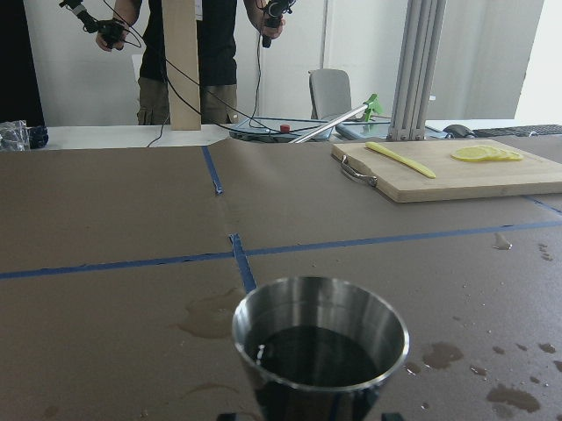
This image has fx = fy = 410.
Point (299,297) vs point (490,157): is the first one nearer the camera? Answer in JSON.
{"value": true}
